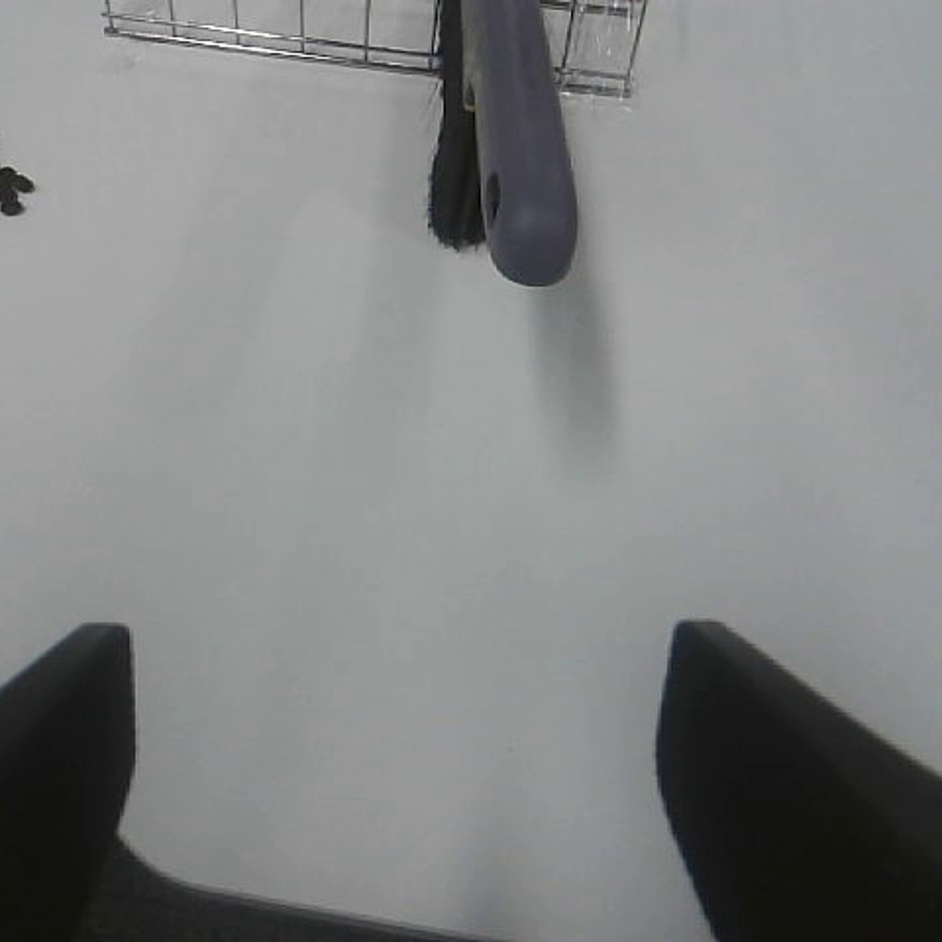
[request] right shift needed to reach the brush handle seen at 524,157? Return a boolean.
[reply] true
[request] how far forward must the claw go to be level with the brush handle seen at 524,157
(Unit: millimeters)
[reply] 213 mm
